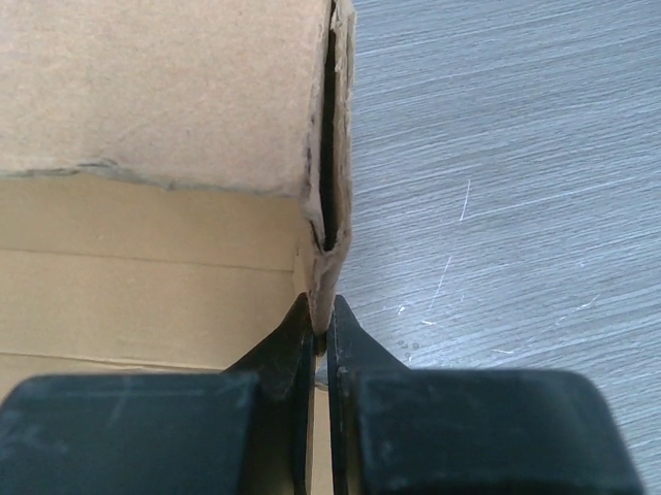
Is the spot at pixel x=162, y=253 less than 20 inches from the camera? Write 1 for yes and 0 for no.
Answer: 1
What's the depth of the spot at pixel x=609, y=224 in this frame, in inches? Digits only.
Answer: 10
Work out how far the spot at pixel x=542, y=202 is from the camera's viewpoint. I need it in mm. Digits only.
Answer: 261
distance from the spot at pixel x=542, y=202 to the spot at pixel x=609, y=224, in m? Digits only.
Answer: 0.05
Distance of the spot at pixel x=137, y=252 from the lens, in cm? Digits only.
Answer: 24
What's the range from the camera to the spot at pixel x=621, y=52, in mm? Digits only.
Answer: 283
